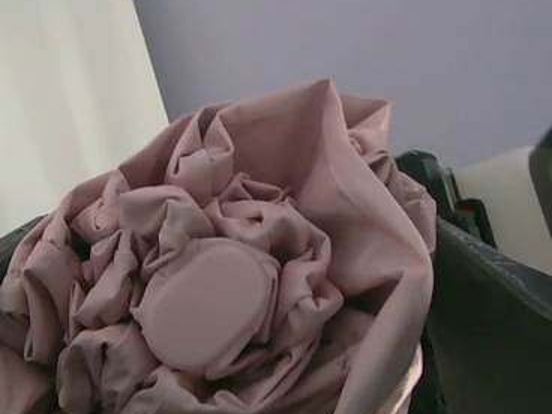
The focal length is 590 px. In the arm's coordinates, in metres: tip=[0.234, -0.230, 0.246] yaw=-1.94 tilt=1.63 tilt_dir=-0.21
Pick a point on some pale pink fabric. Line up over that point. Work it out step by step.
Pale pink fabric: at (215, 360)
Where the gripper would land: left of the image
Offset right in the image ≈ -0.021 m (measured in the arm's xy plane; from this camera angle, the point appears right of the landing spot)
Offset up in the image ≈ -0.048 m
Image right, in the arm's axes = (cos(yaw), sin(yaw)) = (cos(-1.94), sin(-1.94)) = (-0.361, -0.933)
Image up, in the arm's axes = (-sin(yaw), cos(yaw)) = (0.933, -0.361)
Move = offset right × image right + offset up × image up = -0.021 × (-0.361, -0.933) + (-0.048) × (0.933, -0.361) = (-0.037, 0.037) m
Target = tip + move = (0.234, -0.230) + (-0.037, 0.037) = (0.197, -0.193) m
Distance to move = √((-0.037)² + 0.037²) = 0.052 m
Already lined up (within 0.02 m)? 0.052 ≥ 0.02, so no
